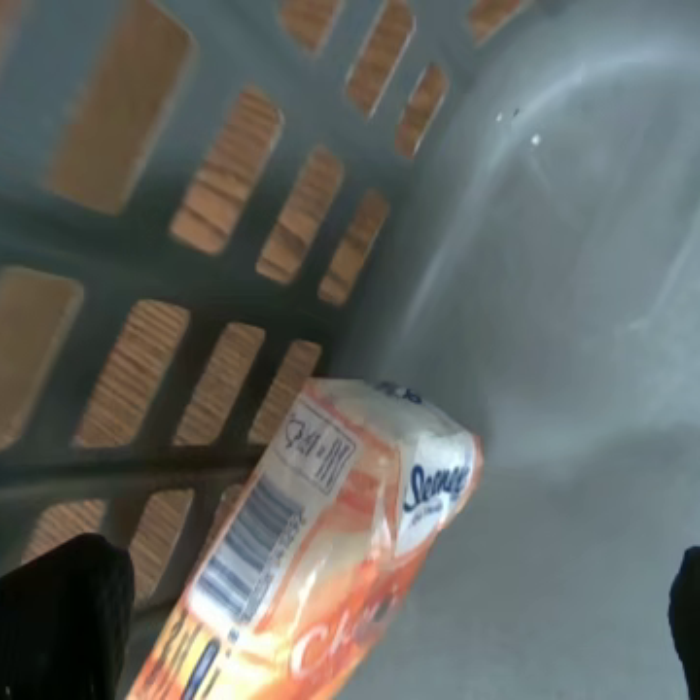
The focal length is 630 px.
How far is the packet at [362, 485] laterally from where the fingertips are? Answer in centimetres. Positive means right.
-0.5
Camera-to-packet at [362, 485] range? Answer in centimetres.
11.0
